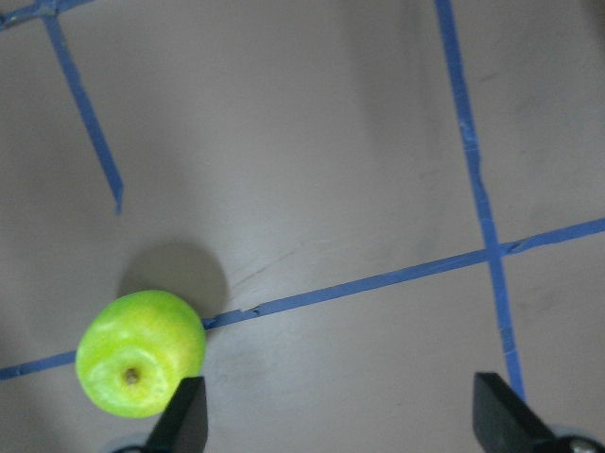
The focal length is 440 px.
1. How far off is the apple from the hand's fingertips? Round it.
16 cm
